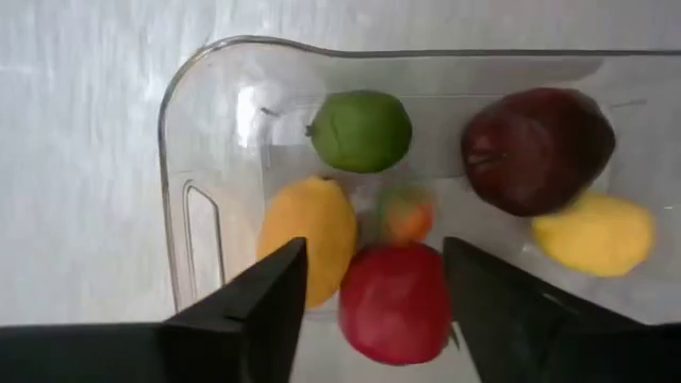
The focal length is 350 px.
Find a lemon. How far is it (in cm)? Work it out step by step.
Position in the image: (594, 232)
Edge pixels: (579, 270), (605, 195)
Size in the image = sqrt((605 - 579)^2 + (270 - 195)^2) = 79 px
Real size ≈ 4.7 cm
Depth = focal length * real size / size in the image = 350 * 4.7 / 79 = 20.8 cm
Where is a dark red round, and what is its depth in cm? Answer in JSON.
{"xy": [536, 149], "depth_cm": 16.8}
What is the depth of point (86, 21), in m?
0.195
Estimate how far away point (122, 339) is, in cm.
3.6
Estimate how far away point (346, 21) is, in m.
0.206
